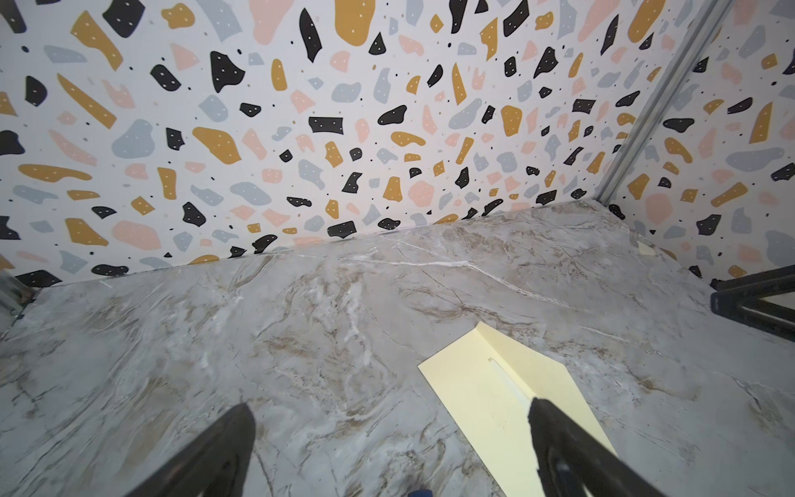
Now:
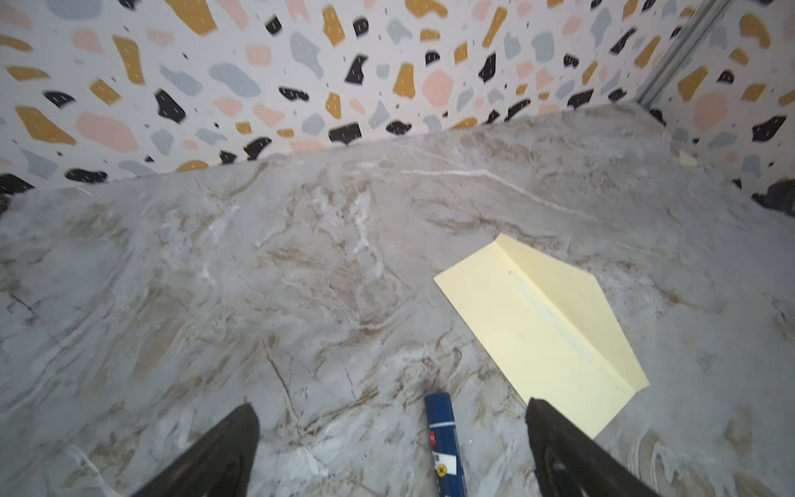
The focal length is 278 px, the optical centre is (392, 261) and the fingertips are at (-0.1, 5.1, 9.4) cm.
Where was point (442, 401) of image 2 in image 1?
out of view
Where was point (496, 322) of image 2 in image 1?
[478, 411]
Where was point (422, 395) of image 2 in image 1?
[406, 493]
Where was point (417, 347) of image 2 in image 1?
[402, 439]
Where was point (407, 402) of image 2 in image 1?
out of view
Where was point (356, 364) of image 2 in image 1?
[341, 458]
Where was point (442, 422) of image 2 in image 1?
out of view
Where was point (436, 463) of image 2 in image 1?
out of view
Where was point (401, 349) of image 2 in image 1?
[385, 442]
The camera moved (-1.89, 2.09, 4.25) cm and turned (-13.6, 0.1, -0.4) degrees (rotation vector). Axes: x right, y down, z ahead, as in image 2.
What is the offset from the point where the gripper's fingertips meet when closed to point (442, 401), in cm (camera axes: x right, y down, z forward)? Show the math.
Same point in image 1: out of view, so can't triangulate
Depth by eye ≈ 26.7 cm
Right of the camera ≈ 4.8 cm
Down from the camera ≈ 12.5 cm
From the fingertips = (right, down, depth) − fingertips = (4.8, 12.5, 26.7) − (-0.1, 5.1, 9.4) = (4.9, 7.4, 17.3) cm
Is that point where the fingertips would close? no
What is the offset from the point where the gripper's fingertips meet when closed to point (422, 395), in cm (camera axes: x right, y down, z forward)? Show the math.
Same point in image 1: (406, 493)
Lens distortion: small
Without the rotation = (406, 493) rotated by (13.6, -0.1, 0.4) degrees = (402, 398)
Shift in x = 402 − 422 = -20 px
Pixels from centre = 402 − 392 = 10 px
Depth = (focal length × move right − pixels from centre × move ahead) ÷ shift = (278 × (-1.89) − 10 × 4.25) ÷ (-20) = (-525.42 − 42.5) ÷ (-20) = -567.92 ÷ (-20) = 28.4 cm
Right of the camera ≈ 3.1 cm
Down from the camera ≈ 12.8 cm
From the fingertips = (right, down, depth) − fingertips = (3.1, 12.8, 28.4) − (-0.1, 5.1, 9.4) = (3.2, 7.7, 19.0) cm
Is that point where the fingertips would close? no
